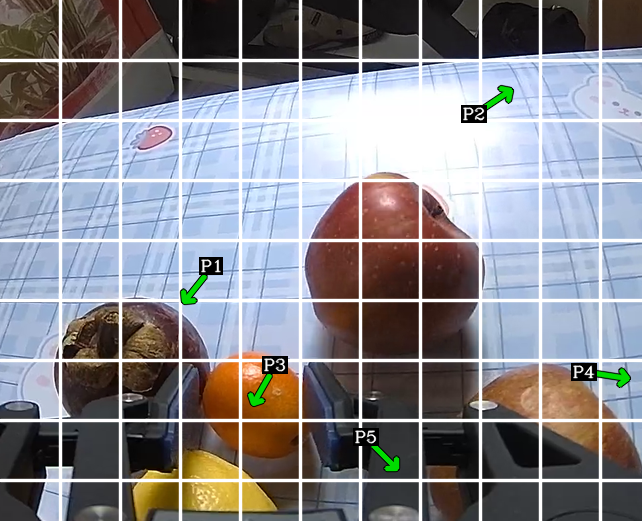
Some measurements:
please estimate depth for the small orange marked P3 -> 0.143 metres
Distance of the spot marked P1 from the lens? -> 0.236 metres
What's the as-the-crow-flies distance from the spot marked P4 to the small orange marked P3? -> 0.144 metres
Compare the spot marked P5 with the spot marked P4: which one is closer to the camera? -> the spot marked P5
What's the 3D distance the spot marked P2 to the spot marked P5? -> 0.251 metres
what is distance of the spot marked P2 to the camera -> 0.265 metres
